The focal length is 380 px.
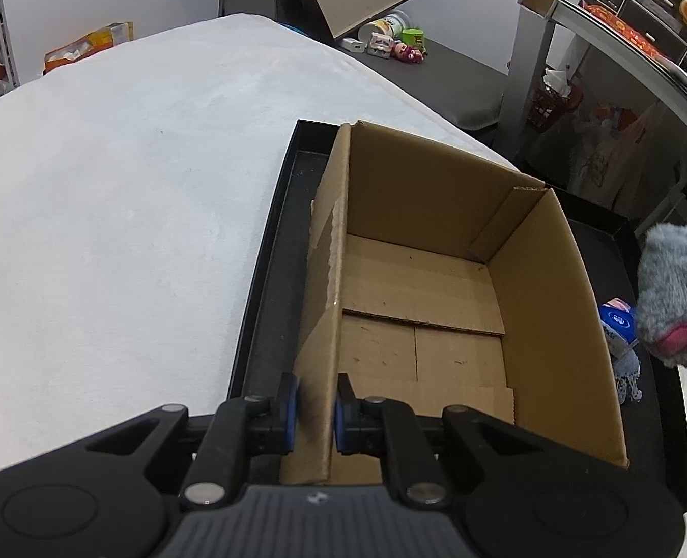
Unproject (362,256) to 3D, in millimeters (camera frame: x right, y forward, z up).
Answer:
(13, 267, 16)

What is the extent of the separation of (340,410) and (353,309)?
0.14 meters

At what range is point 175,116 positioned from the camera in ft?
1.17

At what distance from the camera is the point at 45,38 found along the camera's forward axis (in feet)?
2.66

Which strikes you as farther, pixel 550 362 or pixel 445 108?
pixel 445 108

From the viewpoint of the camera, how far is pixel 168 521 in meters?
0.05

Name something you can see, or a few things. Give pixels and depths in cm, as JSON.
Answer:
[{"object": "black tray", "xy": [265, 278], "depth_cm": 25.7}, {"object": "grey cloth", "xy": [628, 377], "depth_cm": 26.9}]

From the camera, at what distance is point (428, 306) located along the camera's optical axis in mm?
254

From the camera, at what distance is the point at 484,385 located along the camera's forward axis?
232 mm

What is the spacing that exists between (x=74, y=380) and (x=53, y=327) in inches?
1.76

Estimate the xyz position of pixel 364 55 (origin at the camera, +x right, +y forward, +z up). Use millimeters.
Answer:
(46, 634, 426)

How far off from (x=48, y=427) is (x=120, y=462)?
178 millimetres

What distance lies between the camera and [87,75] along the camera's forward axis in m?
0.39

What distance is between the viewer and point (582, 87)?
61.4cm

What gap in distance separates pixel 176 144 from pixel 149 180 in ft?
0.18

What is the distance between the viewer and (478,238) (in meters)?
0.27

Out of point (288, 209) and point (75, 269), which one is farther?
point (288, 209)

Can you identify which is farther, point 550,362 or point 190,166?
point 190,166
